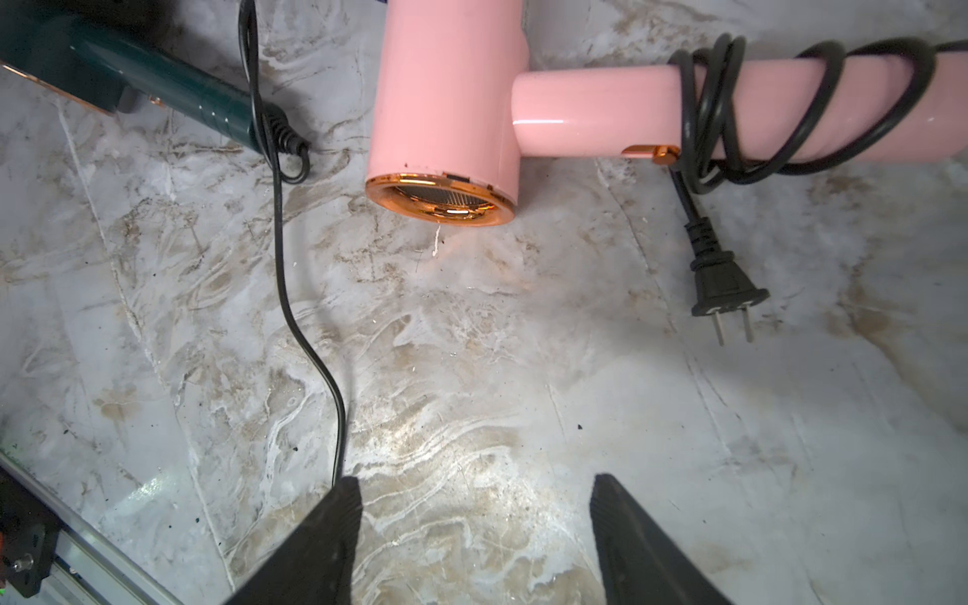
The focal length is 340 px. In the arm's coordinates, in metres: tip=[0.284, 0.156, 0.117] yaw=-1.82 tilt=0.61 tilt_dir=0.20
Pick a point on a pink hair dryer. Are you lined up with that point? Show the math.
Pink hair dryer: pixel (445, 105)
Going straight down, the gripper lands at: (532, 411)
Gap right in the picture ≈ -0.023 m
Gap up in the picture ≈ 0.127 m
Picture right, in the arm's axes = (cos(yaw), sin(yaw)) = (cos(-1.82), sin(-1.82)) = (-0.247, -0.969)
Picture up, in the arm's axes = (-sin(yaw), cos(yaw)) = (0.969, -0.247)
Move = gap right × picture right + gap up × picture up = -0.023 × (-0.247, -0.969) + 0.127 × (0.969, -0.247) = (0.129, -0.009) m
Goal = tip + move = (0.284, 0.156) + (0.129, -0.009) = (0.413, 0.147) m
Distance to move = √(0.129² + (-0.009)²) = 0.129 m
Lined up (within 0.02 m)? 0.129 ≥ 0.02, so no
